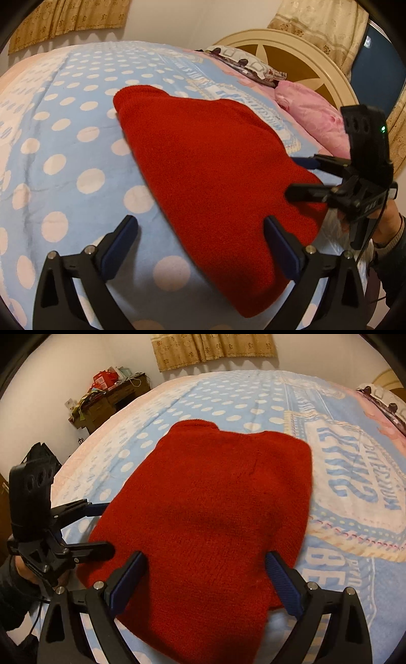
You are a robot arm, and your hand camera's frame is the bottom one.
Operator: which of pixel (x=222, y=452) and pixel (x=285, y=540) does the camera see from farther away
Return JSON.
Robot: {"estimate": "pixel (x=222, y=452)"}
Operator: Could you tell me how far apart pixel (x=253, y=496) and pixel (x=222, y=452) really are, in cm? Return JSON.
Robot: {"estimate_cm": 7}
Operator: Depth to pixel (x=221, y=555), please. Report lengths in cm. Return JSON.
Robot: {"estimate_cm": 11}
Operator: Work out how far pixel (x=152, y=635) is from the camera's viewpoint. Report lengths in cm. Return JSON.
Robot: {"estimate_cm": 9}
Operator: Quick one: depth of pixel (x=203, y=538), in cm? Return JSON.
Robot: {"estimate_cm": 12}
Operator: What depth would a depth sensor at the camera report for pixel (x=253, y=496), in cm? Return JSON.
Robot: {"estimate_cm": 13}
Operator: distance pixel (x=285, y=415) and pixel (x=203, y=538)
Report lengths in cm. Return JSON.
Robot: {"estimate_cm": 32}
